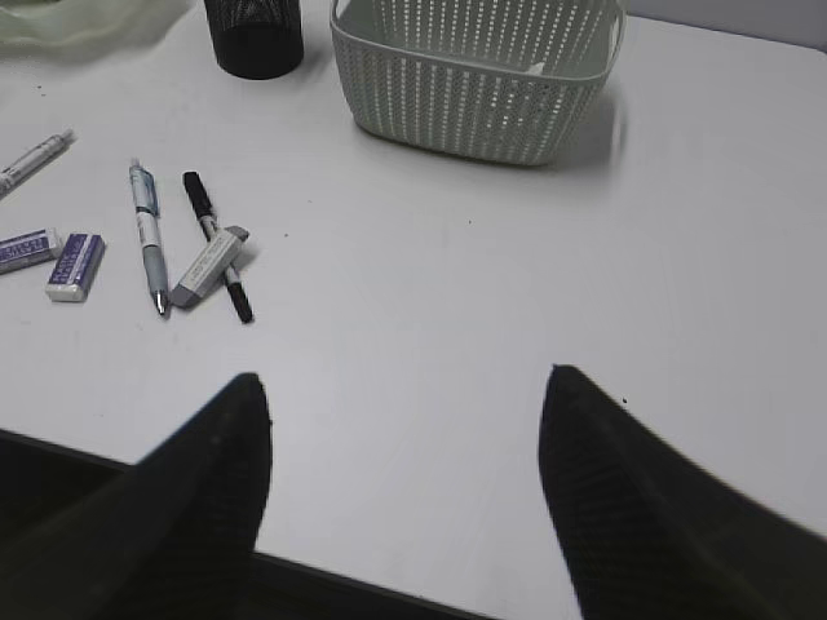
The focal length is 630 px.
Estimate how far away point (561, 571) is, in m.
0.313
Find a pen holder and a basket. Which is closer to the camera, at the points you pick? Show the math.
Pen holder: at (256, 32), depth ≈ 51.1 cm
Basket: at (492, 80), depth ≈ 41.9 cm
Compare the depths: 41.9 < 51.1
Closer to the camera: basket
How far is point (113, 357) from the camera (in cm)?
37.1
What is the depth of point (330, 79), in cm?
54.3
